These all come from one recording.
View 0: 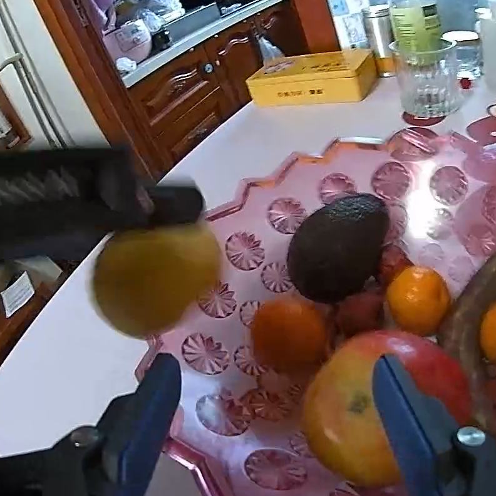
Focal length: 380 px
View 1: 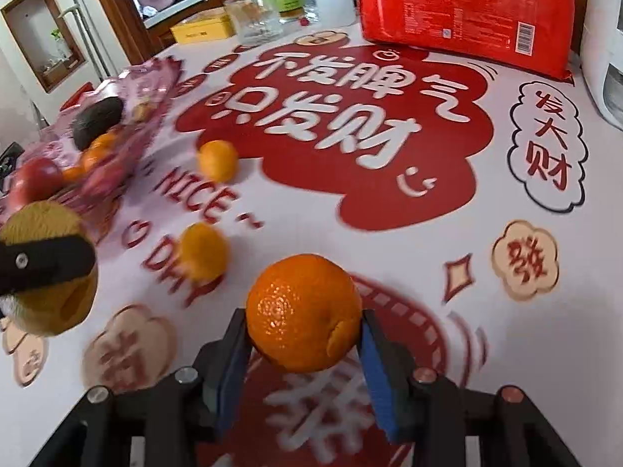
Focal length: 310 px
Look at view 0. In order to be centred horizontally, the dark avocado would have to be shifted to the left.
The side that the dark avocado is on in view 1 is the left.
